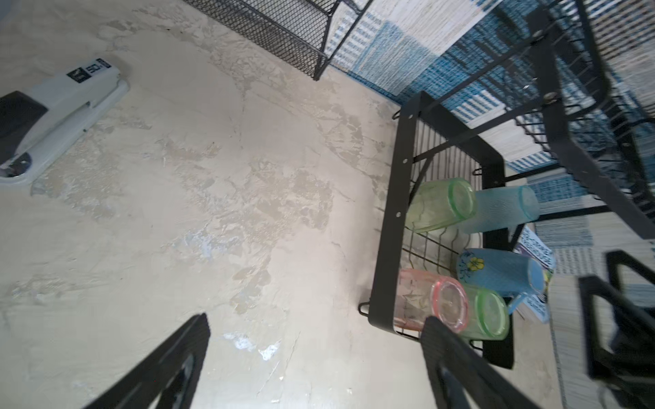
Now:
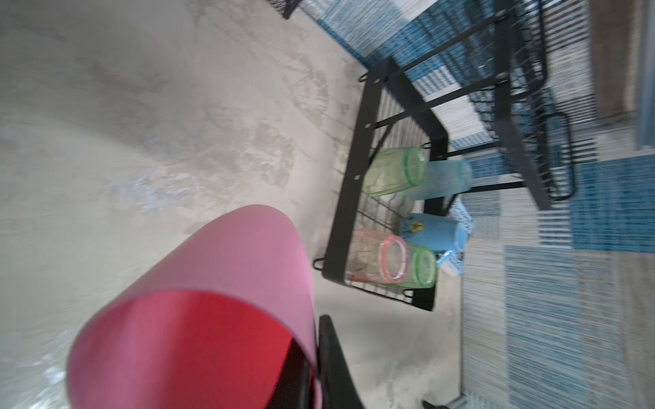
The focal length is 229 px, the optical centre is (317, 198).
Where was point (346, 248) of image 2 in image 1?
[393, 292]
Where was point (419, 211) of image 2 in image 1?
[477, 245]
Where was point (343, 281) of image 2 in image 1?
[392, 329]
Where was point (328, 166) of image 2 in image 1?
[367, 204]
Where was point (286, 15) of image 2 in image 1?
[315, 78]
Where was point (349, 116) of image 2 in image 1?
[385, 153]
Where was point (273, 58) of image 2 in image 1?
[308, 112]
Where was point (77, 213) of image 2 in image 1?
[150, 265]
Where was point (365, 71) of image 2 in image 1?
[399, 108]
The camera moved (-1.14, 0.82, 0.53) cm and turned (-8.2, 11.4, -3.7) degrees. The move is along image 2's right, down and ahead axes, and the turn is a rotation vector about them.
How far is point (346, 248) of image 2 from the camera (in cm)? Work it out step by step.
Same point in image 1: (393, 292)
Lens distortion: small
With the camera's turn undone = (393, 292) rotated by (8.2, -11.4, 3.7) degrees = (338, 255)
Shift in x = 338 - 346 = -8 px, too small to triangulate
Depth ≈ 33.5 cm
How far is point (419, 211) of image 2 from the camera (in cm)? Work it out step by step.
Same point in image 1: (477, 245)
Lens distortion: small
With the camera's turn undone = (477, 245) rotated by (8.2, -11.4, 3.7) degrees = (413, 216)
Shift in x = 413 - 419 = -6 px, too small to triangulate
Depth ≈ 56.1 cm
